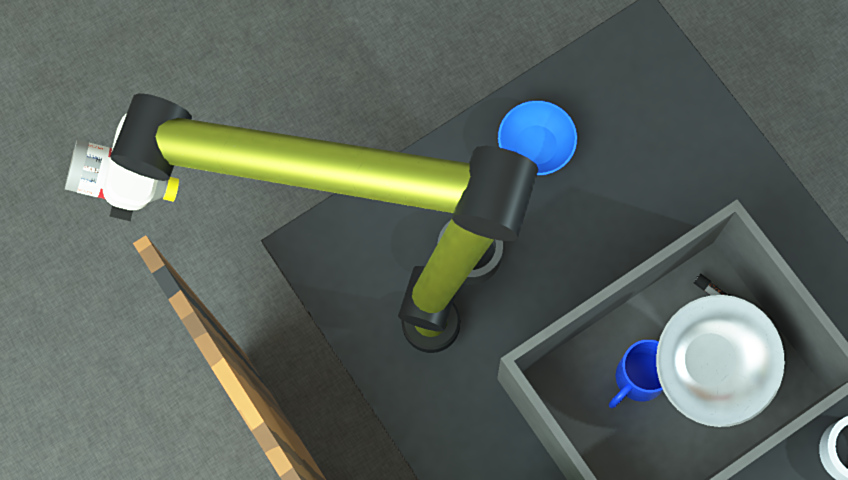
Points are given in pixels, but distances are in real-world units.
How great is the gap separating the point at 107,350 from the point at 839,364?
4.694 ft

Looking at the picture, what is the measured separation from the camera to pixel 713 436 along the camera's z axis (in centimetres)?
196.1

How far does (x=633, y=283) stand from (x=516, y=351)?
19.7 cm

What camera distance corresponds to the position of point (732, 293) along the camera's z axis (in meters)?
2.016

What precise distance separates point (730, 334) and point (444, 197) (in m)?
0.764

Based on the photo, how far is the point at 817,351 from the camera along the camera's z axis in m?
1.910

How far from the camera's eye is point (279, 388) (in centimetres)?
262.2

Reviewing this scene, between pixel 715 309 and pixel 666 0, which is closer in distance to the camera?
pixel 715 309

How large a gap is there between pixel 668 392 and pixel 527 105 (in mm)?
498

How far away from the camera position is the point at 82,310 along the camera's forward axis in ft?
8.767

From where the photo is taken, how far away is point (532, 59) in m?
2.788

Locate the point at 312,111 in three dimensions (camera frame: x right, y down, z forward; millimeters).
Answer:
(-229, -264, 2770)

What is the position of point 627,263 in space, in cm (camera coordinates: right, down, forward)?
(30.7, 3.5, 203.5)

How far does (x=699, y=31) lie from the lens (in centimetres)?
279.6

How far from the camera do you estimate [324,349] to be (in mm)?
2640

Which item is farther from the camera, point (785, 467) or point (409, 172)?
point (785, 467)

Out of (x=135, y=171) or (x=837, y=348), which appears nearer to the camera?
(x=135, y=171)
